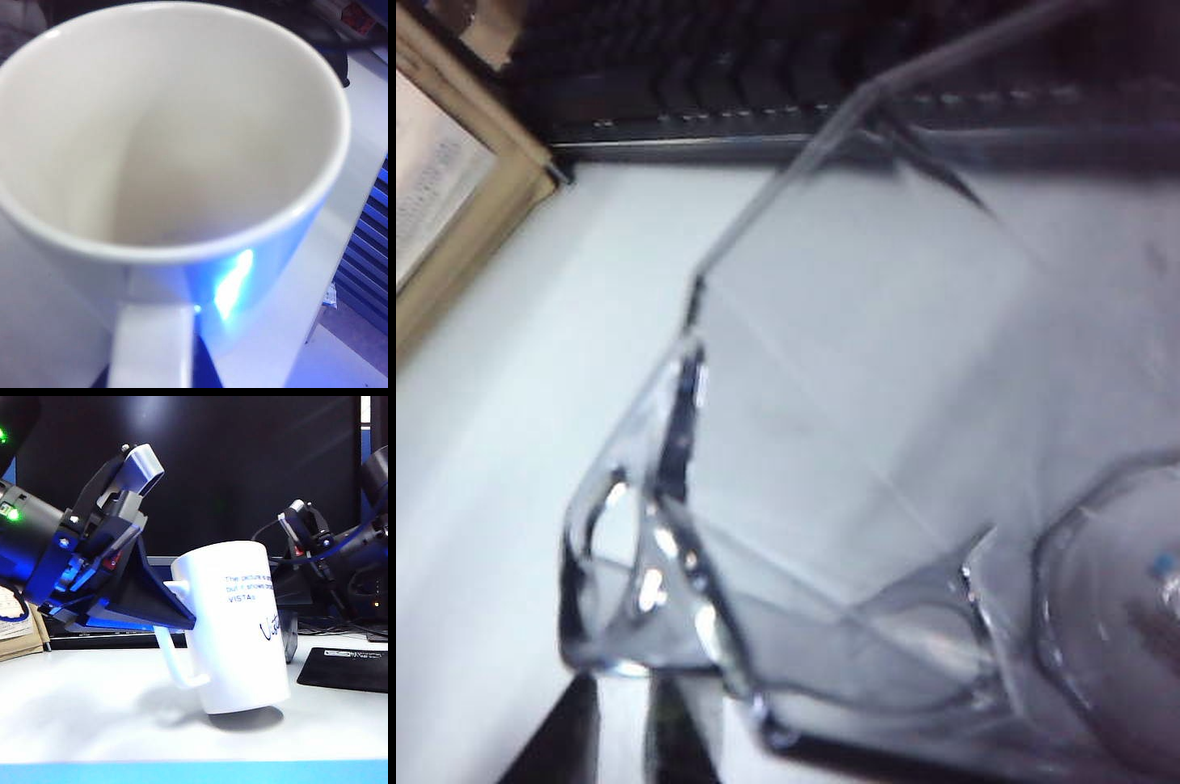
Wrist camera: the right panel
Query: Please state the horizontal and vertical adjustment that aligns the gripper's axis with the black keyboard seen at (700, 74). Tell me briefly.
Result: 0.7 centimetres right and 4.0 centimetres up to line up with the black keyboard seen at (700, 74).
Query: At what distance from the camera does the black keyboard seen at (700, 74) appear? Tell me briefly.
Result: The camera is 25.9 centimetres from the black keyboard seen at (700, 74).
